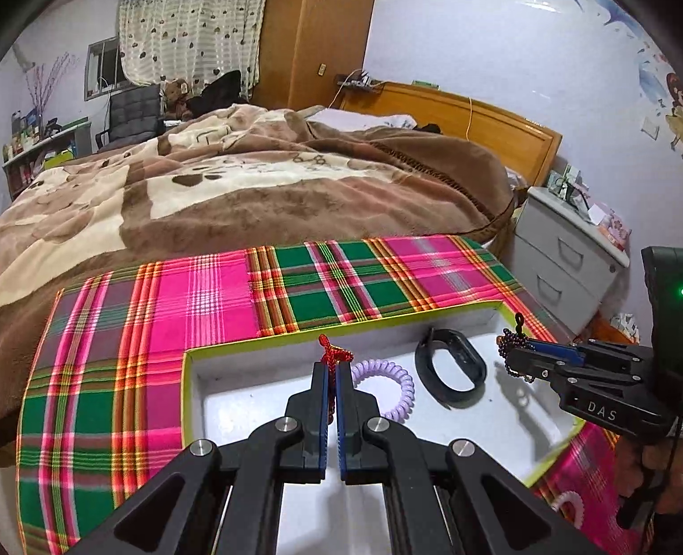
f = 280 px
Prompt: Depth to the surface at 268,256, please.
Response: 289 mm

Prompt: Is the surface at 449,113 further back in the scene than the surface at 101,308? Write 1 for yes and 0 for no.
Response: 1

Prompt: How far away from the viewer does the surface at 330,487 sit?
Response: 124 mm

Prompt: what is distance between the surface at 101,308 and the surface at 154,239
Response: 230 mm

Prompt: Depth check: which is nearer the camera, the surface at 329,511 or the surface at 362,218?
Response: The surface at 329,511

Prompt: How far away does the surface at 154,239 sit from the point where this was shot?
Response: 383 mm

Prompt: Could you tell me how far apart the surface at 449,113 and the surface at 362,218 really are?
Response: 1107 mm

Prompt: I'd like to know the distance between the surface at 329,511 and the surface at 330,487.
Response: 15 mm

